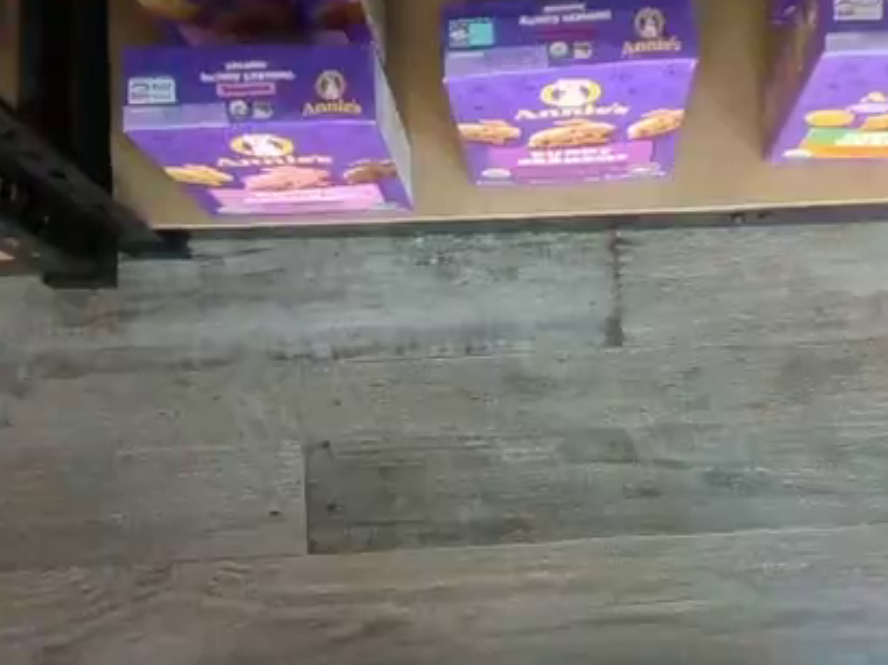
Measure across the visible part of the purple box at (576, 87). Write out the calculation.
Physical size ≈ 13.6 cm
Endpoints: (451, 96), (692, 79)
Size in the image = √((692 − 451)² + (96 − 79)²) = 242 px
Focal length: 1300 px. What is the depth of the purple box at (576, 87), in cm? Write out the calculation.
Distance = focal length × physical size / size in the image = 1300 × 13.6 / 242 = 73.1 cm
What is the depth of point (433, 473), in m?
0.960
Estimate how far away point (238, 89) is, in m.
0.709
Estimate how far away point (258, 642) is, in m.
0.953
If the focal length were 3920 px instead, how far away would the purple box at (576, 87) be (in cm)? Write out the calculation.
Distance = focal length × physical size / size in the image = 3920 × 13.6 / 242 = 220.3 cm
